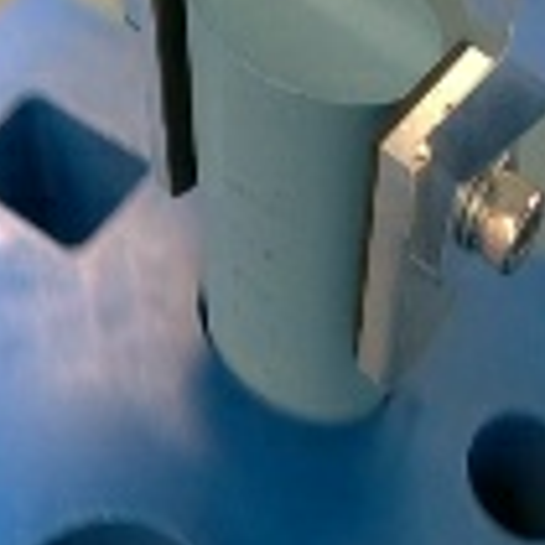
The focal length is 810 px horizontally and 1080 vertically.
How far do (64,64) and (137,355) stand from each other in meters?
0.08

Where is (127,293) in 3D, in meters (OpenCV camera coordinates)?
(-0.031, 0.004, 0.175)

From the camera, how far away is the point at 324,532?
14.4 centimetres

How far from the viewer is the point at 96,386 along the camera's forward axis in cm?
16.2

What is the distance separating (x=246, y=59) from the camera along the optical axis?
0.12 m

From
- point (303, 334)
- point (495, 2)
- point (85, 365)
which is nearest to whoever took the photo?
point (495, 2)

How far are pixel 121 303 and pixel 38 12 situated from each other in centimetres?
8.9

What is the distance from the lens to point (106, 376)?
0.16m

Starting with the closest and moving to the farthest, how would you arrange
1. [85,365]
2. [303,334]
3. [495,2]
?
1. [495,2]
2. [303,334]
3. [85,365]

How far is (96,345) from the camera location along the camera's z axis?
16.7 cm

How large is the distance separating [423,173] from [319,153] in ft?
0.06

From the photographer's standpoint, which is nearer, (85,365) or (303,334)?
(303,334)

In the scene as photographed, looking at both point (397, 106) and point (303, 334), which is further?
point (303, 334)

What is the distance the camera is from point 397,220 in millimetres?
115

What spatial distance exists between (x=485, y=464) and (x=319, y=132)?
2.97 inches

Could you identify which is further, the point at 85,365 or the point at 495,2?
the point at 85,365

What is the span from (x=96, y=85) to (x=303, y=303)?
0.10 m

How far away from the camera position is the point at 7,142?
21.2cm

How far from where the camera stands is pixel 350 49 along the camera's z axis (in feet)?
0.39

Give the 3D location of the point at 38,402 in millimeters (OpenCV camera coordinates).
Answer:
(-47, 20, 159)

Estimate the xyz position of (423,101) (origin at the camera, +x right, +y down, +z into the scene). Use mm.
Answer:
(20, -17, 113)

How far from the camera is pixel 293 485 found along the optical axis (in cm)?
14.9

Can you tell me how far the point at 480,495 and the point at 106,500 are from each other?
3.09 inches
